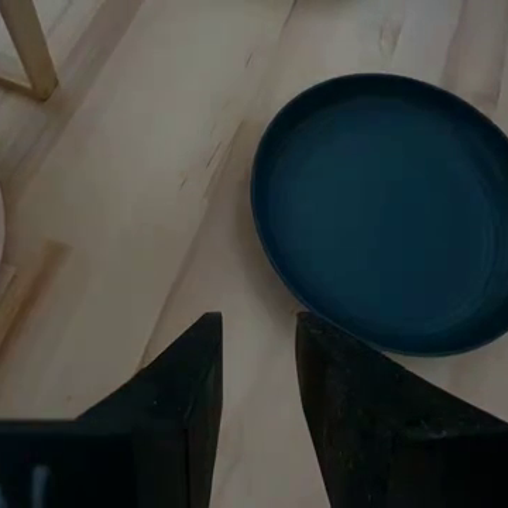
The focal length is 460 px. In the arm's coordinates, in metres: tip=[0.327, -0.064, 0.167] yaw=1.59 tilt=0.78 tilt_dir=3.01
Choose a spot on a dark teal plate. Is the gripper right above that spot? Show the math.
Dark teal plate: at (401, 216)
Where the gripper would land: (202, 411)
Error right in the image ~ 0.132 m
Error up in the image ~ 0.126 m
Image right, in the arm's axes = (cos(yaw), sin(yaw)) = (cos(1.59), sin(1.59)) = (-0.019, 1.000)
Image up, in the arm's axes = (-sin(yaw), cos(yaw)) = (-1.000, -0.019)
Move = error right * image right + error up * image up = 0.132 * (-0.019, 1.000) + 0.126 * (-1.000, -0.019) = (-0.129, 0.130) m
Target = tip + move = (0.327, -0.064) + (-0.129, 0.130) = (0.198, 0.066) m
Length of the move = sqrt((-0.129)**2 + 0.130**2) = 0.183 m
Lined up (within 0.02 m)? 0.183 >= 0.02, so no
